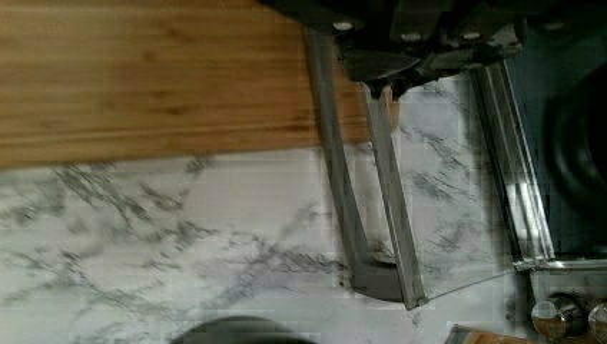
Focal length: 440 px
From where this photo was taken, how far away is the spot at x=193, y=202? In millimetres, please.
380 millimetres.
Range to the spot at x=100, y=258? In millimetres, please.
350 millimetres.
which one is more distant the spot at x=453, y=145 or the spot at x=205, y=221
The spot at x=453, y=145.
